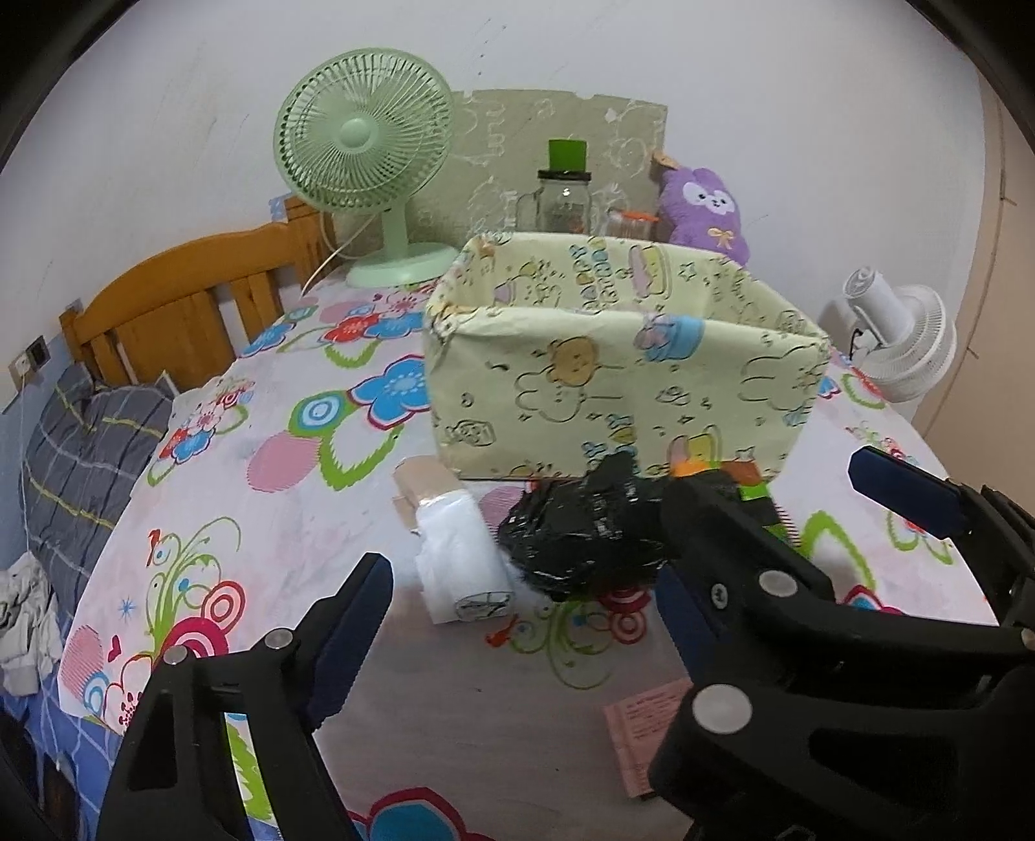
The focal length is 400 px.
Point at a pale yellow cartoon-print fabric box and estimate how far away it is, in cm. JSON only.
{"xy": [621, 363], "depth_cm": 15.5}
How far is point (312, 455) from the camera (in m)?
0.23
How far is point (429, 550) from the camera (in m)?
0.17
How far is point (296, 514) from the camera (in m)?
0.19
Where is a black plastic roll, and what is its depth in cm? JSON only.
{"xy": [583, 537], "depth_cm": 14.1}
